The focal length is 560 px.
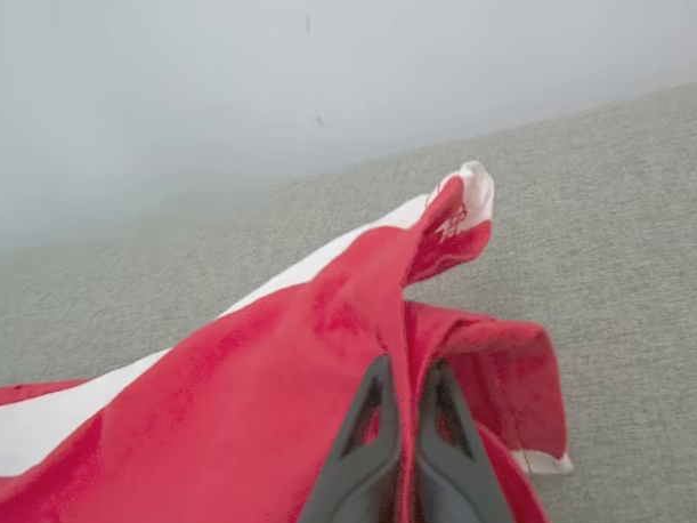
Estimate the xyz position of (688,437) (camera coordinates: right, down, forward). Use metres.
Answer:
(0.102, 0.053, 0.156)

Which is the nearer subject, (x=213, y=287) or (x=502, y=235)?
(x=502, y=235)

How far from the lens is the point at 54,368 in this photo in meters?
0.281

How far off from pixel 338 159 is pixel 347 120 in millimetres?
51

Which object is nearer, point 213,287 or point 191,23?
point 213,287

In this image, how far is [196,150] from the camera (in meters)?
0.623

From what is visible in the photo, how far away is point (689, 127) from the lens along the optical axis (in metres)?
0.253

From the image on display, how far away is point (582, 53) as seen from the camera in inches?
19.43

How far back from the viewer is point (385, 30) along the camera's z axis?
0.500 metres

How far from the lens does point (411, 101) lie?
0.551 metres

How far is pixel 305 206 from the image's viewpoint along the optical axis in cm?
31.1

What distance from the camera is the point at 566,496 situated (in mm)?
158

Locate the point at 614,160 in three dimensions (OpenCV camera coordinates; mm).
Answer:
(124, -47, 253)

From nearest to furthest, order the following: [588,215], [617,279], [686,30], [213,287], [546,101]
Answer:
[617,279]
[588,215]
[213,287]
[686,30]
[546,101]

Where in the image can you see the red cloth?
(140, 476)

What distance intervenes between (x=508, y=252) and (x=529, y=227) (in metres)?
0.017

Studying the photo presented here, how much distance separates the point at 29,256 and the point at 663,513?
1.269 ft

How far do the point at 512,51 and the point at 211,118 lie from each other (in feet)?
0.991
